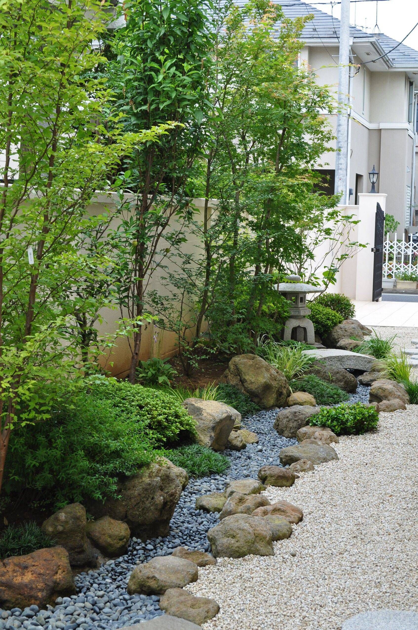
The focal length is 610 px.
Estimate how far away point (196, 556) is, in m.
3.092
